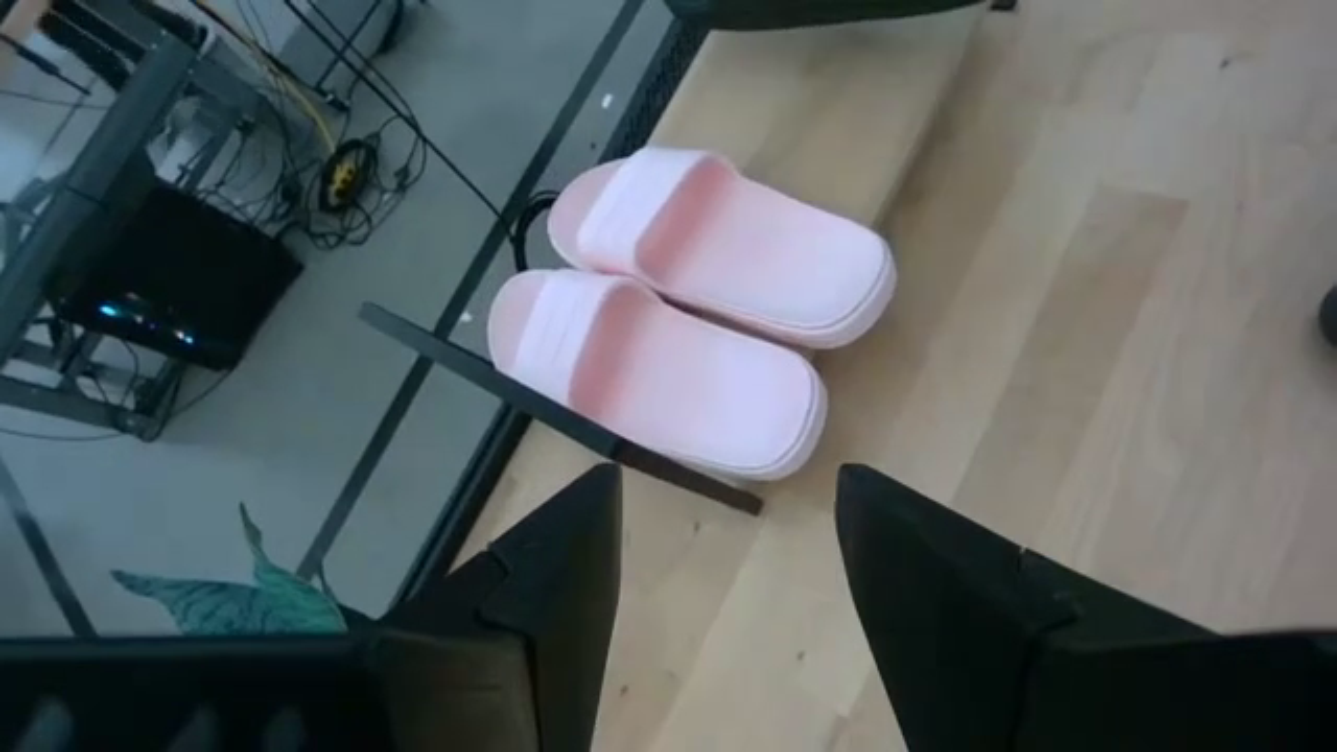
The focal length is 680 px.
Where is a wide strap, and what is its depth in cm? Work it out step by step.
Location: (648, 180)
Endpoints: (596, 269), (677, 149)
Size in pixels = √((677 − 596)² + (269 − 149)²) = 145 px
Actual size ≈ 9.4 cm
Depth = focal length × actual size ÷ size in pixels = 680 × 9.4 ÷ 145 = 44.1 cm
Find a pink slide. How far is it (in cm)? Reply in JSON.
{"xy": [698, 389], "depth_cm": 39.6}
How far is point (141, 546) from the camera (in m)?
2.161
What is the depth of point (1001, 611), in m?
0.063
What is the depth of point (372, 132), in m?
2.353
